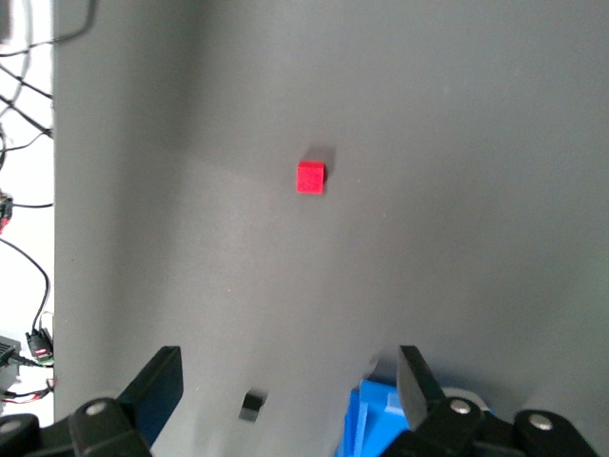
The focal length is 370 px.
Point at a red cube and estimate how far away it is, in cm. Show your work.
Pixel: (309, 173)
Opposite edges: (310, 162), (310, 193)
Span in the image = 193 - 162 = 31 px
Real span ~ 4.5 cm
Depth = focal length * real span / span in the image = 370 * 4.5 / 31 = 53.7 cm
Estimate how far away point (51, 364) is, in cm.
74.2
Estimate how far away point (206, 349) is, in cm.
69.4
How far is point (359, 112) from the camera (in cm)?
49.3
